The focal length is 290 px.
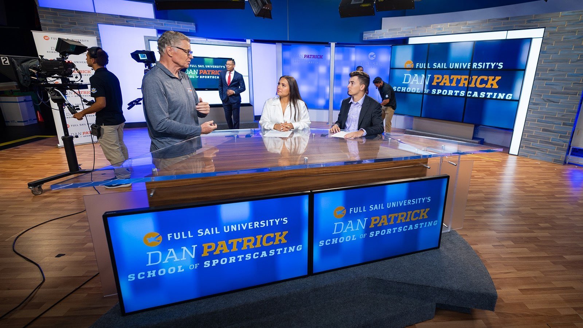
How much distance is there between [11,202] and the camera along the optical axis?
3.45 metres

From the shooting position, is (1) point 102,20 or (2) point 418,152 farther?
(1) point 102,20

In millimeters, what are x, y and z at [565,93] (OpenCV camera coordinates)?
(4606, -1186, 4961)

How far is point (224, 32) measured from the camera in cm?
776

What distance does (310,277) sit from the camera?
168 centimetres

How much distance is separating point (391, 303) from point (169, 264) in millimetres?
1274

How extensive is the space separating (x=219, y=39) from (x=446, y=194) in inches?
292

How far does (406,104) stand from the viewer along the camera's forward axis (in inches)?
301

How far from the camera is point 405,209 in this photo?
1.76 m

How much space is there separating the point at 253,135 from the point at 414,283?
4.84ft

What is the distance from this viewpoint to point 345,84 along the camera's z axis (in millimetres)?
8758

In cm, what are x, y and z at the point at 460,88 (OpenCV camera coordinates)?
(372, -165, 648)

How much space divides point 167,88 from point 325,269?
1552 mm

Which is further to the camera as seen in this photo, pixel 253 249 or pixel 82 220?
pixel 82 220

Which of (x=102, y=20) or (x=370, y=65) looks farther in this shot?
(x=370, y=65)

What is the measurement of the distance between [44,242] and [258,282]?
2.30 metres

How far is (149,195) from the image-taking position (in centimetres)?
142

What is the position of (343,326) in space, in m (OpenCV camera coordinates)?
(0.28, 0.89, 1.61)

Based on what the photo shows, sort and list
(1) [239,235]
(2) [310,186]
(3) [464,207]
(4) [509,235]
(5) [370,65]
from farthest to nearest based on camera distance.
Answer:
(5) [370,65] → (4) [509,235] → (3) [464,207] → (2) [310,186] → (1) [239,235]

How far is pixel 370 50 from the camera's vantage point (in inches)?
327

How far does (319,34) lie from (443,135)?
14.2 ft

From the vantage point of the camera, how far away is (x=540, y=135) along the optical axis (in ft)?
17.5

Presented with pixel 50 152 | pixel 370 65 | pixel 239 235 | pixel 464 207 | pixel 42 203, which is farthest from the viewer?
pixel 370 65
